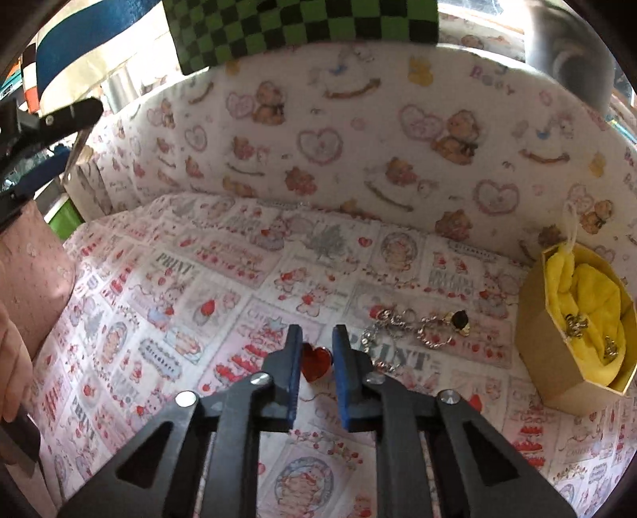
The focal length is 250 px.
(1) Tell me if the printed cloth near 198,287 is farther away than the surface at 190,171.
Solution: no
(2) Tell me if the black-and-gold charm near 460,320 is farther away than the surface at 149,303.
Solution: no
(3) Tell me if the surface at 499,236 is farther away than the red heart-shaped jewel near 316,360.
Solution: yes
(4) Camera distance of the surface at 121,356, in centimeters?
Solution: about 13.2 centimeters
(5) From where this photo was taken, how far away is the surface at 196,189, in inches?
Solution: about 10.2 inches
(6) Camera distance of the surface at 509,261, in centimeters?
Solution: about 15.3 centimeters
